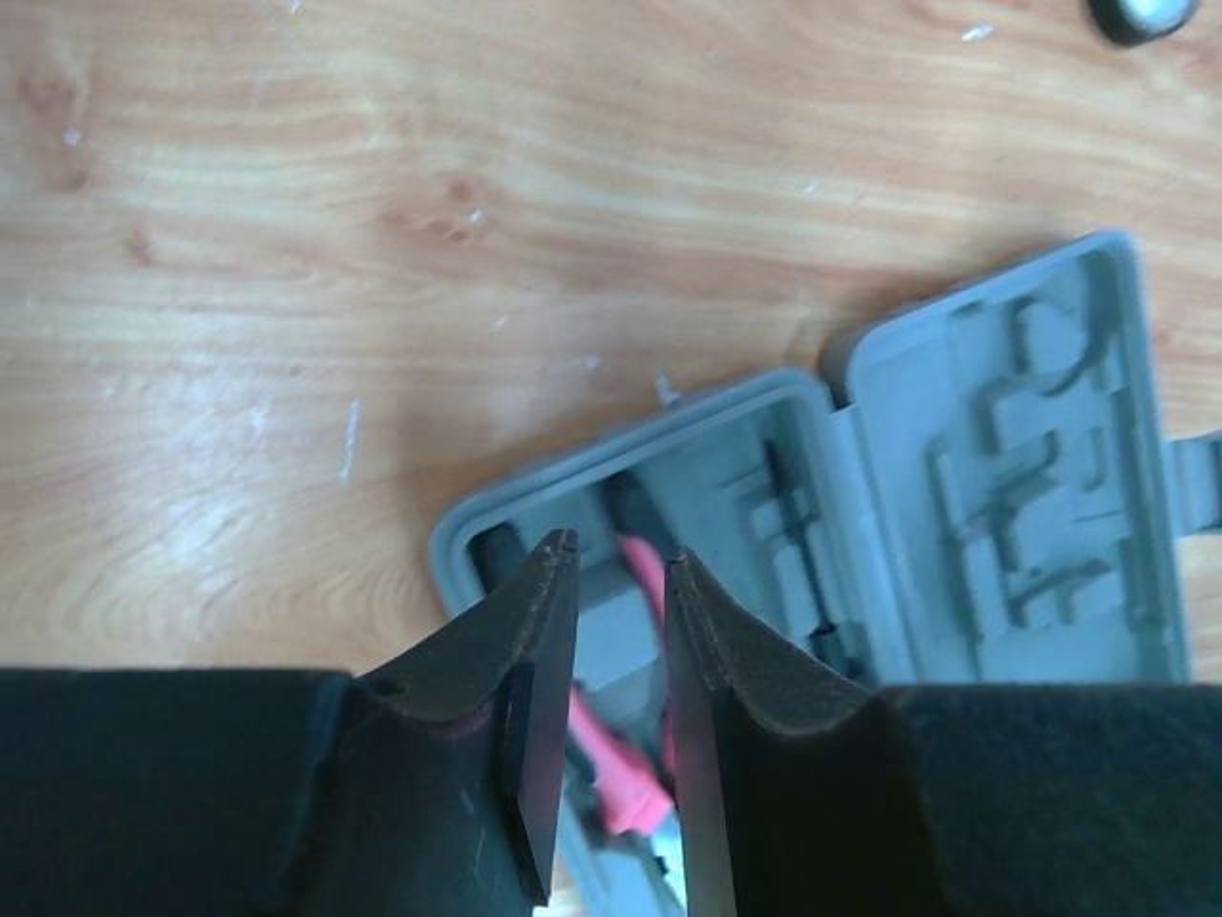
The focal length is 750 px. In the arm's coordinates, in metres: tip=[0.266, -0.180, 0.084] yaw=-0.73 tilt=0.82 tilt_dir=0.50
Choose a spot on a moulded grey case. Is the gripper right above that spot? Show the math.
Moulded grey case: at (995, 495)
Going straight down, the gripper lands at: (545, 505)
Gap right in the picture ≈ 0.167 m
Gap up in the picture ≈ -0.004 m
Picture right, in the arm's axes = (cos(yaw), sin(yaw)) = (cos(-0.73), sin(-0.73)) = (0.745, -0.667)
Picture up, in the arm's axes = (-sin(yaw), cos(yaw)) = (0.667, 0.745)
Move = gap right × picture right + gap up × picture up = 0.167 × (0.745, -0.667) + (-0.004) × (0.667, 0.745) = (0.122, -0.114) m
Target = tip + move = (0.266, -0.180) + (0.122, -0.114) = (0.388, -0.294) m
Length of the move = √(0.122² + (-0.114)²) = 0.167 m
Lined up (within 0.02 m)? 0.167 ≥ 0.02, so no
